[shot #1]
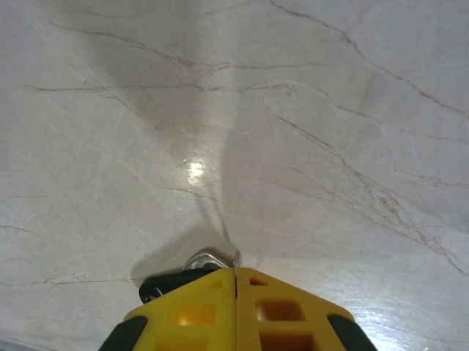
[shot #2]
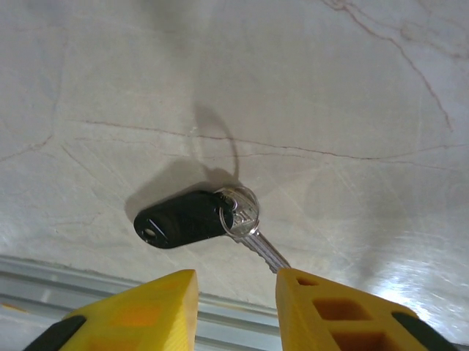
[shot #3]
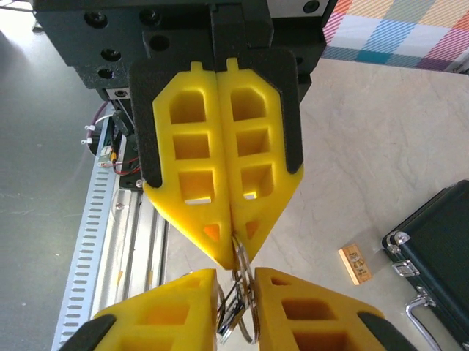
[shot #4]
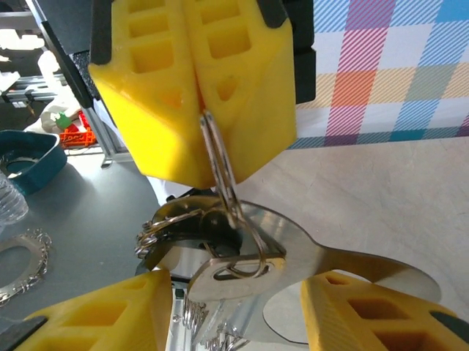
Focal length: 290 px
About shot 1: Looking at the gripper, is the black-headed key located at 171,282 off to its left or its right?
left
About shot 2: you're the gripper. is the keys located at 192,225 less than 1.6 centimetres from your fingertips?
nope
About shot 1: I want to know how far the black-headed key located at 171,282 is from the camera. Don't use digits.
eleven centimetres
